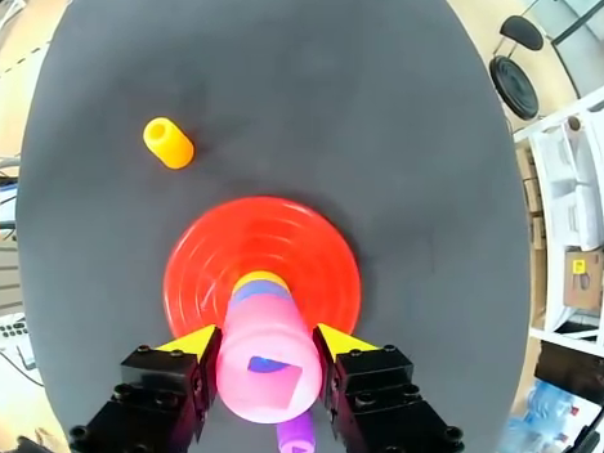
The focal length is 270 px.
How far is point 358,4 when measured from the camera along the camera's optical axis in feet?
0.89

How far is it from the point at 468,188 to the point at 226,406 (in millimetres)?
340

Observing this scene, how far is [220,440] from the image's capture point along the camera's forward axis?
8.36 inches

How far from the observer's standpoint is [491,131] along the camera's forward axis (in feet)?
0.89

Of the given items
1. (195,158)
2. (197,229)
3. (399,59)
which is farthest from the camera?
(399,59)

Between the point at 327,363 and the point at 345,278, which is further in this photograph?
the point at 345,278

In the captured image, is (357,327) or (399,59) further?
(399,59)

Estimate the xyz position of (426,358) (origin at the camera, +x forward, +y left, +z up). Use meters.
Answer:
(0.241, -0.134, -0.137)

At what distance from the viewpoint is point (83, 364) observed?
0.667 ft

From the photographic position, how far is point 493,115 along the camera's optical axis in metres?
0.27

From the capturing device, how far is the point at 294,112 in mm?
249

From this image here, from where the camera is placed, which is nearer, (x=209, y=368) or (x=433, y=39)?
(x=209, y=368)

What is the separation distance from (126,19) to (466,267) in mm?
539

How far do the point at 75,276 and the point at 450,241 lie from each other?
39.8 cm

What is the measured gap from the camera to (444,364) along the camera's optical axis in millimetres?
242

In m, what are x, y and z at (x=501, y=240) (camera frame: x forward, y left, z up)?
(0.259, -0.238, -0.015)

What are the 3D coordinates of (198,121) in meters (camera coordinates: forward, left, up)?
(0.240, 0.099, 0.104)

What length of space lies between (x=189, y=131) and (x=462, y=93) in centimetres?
32.7

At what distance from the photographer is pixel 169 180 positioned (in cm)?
23.2

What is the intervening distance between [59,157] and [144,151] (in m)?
0.13

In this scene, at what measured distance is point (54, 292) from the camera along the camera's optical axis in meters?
0.21

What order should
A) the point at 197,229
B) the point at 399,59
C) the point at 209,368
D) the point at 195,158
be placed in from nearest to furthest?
the point at 209,368, the point at 197,229, the point at 195,158, the point at 399,59

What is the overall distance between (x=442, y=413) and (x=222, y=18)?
0.55 m
